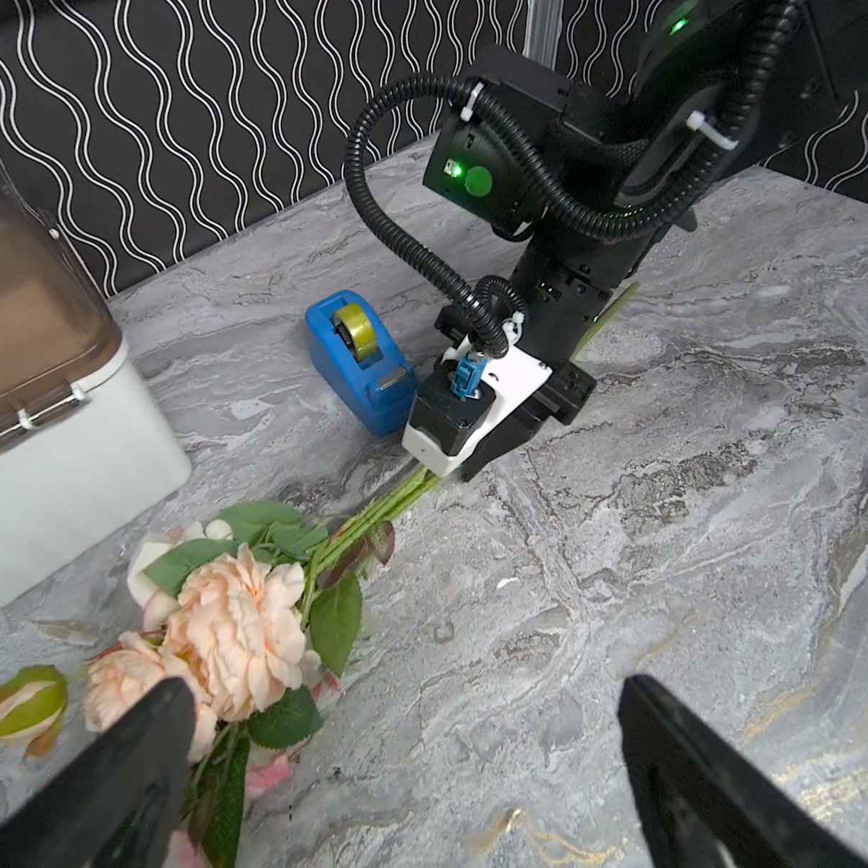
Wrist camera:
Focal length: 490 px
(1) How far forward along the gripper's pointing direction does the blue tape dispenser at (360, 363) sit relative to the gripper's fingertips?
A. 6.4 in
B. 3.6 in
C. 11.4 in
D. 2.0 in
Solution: C
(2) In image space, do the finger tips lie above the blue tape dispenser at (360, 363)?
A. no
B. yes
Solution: A
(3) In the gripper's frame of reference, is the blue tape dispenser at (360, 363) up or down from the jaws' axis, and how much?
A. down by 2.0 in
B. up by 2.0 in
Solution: A
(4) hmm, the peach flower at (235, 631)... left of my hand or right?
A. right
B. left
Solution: B
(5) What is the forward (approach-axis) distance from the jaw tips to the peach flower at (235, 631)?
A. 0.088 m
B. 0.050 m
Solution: A
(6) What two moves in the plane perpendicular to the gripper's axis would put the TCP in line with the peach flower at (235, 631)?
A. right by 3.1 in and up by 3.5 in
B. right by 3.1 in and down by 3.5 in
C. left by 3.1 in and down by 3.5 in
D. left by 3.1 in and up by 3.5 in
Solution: C
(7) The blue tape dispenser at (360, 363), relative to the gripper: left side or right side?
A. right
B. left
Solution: B
